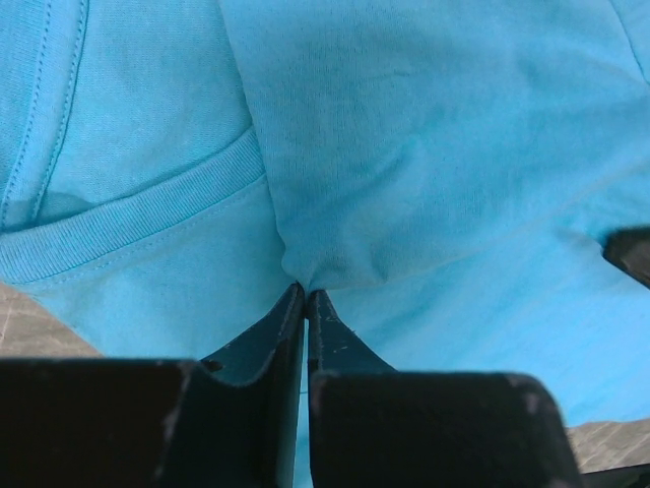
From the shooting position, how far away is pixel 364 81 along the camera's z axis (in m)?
0.137

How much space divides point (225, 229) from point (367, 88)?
0.237 ft

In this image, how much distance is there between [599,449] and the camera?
0.337m

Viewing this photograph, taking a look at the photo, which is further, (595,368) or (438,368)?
(595,368)

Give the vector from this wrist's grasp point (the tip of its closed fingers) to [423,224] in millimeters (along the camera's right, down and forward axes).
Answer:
(48, -27, 18)

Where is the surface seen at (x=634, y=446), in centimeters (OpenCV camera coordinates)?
(27.7, 17.9, 35.2)

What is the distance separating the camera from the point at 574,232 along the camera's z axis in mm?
200

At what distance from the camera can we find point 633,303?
243 millimetres

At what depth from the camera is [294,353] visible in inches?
3.37

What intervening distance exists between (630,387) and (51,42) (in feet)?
1.267

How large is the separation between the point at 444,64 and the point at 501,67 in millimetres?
24

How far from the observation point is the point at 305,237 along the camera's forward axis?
15.4 cm

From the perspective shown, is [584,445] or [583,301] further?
[584,445]

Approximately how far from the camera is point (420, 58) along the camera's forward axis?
13.9 centimetres

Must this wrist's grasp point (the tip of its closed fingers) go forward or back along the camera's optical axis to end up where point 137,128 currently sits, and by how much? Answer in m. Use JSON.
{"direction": "back", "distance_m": 0.022}

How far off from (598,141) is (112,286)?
0.668ft

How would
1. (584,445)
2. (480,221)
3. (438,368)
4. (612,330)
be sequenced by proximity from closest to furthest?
1. (480,221)
2. (438,368)
3. (612,330)
4. (584,445)

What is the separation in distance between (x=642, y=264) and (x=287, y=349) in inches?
5.96

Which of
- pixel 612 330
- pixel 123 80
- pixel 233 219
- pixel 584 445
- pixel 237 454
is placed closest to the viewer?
pixel 237 454

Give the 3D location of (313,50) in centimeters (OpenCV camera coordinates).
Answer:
(-0.3, -6.4, 12.8)

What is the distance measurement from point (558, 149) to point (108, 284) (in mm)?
186

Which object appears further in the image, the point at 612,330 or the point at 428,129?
the point at 612,330

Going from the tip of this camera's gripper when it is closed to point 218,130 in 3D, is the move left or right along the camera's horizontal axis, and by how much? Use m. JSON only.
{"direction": "left", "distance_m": 0.030}

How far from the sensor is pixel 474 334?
21.8 centimetres

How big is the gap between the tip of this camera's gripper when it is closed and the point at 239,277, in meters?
0.031

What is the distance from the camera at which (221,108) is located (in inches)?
5.19

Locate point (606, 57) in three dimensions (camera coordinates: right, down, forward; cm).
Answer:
(11.1, -7.4, 15.4)
